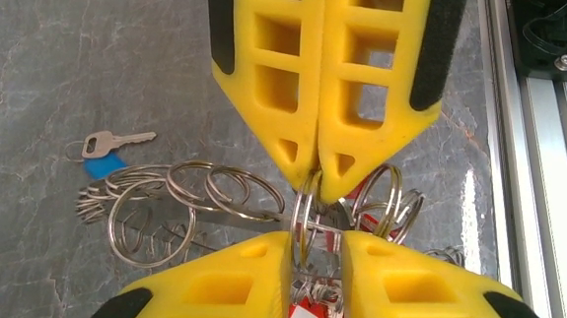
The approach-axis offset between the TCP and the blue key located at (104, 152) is 17.4 centimeters.
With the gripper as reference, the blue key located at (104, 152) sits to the left.
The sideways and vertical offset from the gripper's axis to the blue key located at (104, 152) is 15.9 centimeters to the left and 8.6 centimeters down.
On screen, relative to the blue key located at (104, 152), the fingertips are lower.
